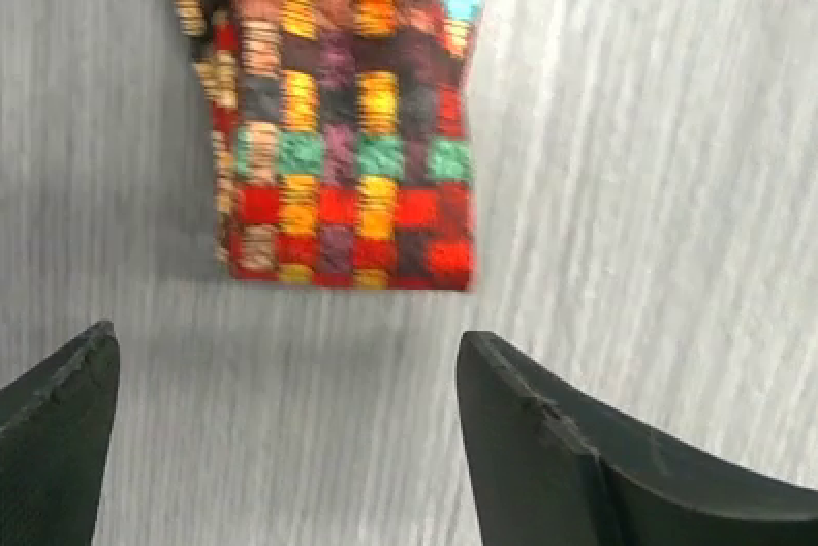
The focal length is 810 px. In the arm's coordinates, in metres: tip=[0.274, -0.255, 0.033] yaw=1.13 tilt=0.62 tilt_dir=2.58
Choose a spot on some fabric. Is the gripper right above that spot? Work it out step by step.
Fabric: pixel (327, 23)
Where the gripper would land: (288, 309)
Gap right in the image ≈ 0.004 m
Gap up in the image ≈ 0.057 m
Image right, in the arm's axes = (cos(yaw), sin(yaw)) = (cos(1.13), sin(1.13)) = (0.427, 0.904)
Image up, in the arm's axes = (-sin(yaw), cos(yaw)) = (-0.904, 0.427)
Move = gap right × image right + gap up × image up = 0.004 × (0.427, 0.904) + 0.057 × (-0.904, 0.427) = (-0.050, 0.028) m
Target = tip + move = (0.274, -0.255) + (-0.050, 0.028) = (0.224, -0.227) m
Distance to move = √((-0.050)² + 0.028²) = 0.057 m
Lined up (within 0.02 m)? 0.057 ≥ 0.02, so no
